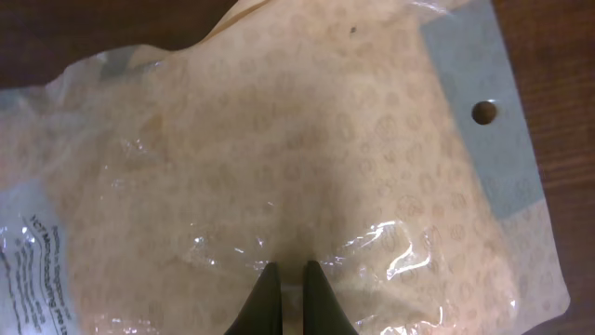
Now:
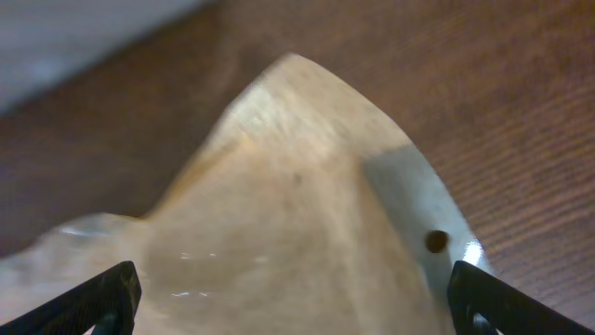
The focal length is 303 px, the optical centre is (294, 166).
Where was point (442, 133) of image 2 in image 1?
[517, 68]
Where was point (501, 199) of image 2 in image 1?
[552, 144]
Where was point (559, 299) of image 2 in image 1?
[574, 242]
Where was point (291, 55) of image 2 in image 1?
out of view
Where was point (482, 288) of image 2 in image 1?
on the gripper
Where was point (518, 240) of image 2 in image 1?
[556, 184]
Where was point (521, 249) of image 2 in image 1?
[555, 193]
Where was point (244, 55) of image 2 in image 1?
out of view
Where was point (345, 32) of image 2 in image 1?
out of view
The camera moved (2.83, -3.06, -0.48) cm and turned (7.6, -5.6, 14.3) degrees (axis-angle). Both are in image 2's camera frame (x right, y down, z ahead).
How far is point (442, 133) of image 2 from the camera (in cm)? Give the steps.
Same point in image 1: (517, 68)
Lens distortion: small
Corrected for the turn = (517, 68) rotated by (-7.6, 5.6, -14.3) degrees = (526, 48)
Disparity in y = 48 - 133 = -85 px
Pixels from centre = 48 - 166 = -118 px
Depth = (focal length * move down - pixels from centre * move ahead) / disparity = (303 * (-3.06) - (-118) * (-0.48)) / (-85) = (-927.18 - 56.64) / (-85) = -983.82 / (-85) = 11.6 cm
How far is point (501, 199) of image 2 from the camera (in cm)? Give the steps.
Same point in image 1: (552, 144)
Lens distortion: small
Corrected for the turn = (552, 144) rotated by (-7.6, 5.6, -14.3) degrees = (593, 112)
Disparity in x = 593 - 501 = 92 px
Pixels from centre = 593 - 294 = 299 px
Depth = (focal length * move right - pixels from centre * move ahead) / disparity = (303 * 2.83 - 299 * (-0.48)) / 92 = (857.49 - (-143.52)) / 92 = 1001.01 / 92 = 10.9 cm
